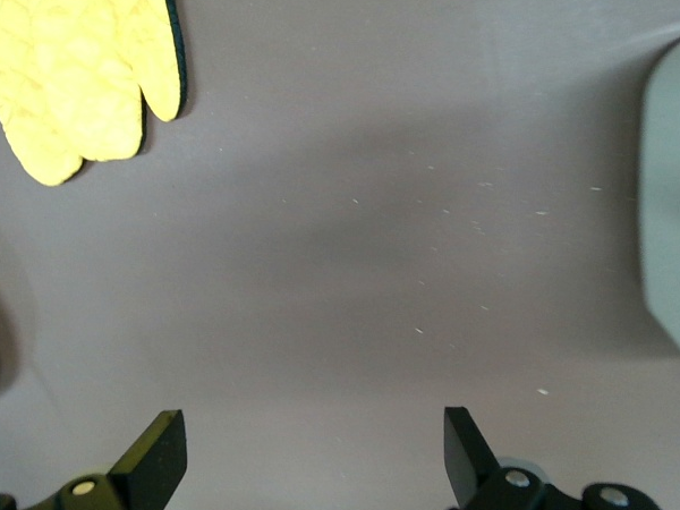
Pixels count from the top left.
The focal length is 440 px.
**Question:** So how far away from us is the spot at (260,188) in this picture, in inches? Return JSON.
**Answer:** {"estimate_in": 18.2}

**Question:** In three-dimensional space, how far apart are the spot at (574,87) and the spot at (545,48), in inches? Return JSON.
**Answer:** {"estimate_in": 1.6}

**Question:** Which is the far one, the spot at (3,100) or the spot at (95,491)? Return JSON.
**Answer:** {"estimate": "spot at (3,100)"}

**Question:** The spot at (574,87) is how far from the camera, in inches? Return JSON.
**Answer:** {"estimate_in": 14.0}

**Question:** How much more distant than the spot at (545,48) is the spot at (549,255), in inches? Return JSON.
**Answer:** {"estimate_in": 2.2}

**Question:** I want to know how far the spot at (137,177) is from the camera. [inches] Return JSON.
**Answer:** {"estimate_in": 19.6}

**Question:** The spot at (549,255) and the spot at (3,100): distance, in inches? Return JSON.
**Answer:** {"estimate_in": 23.7}

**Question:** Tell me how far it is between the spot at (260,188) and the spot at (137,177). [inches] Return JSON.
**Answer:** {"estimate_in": 5.9}

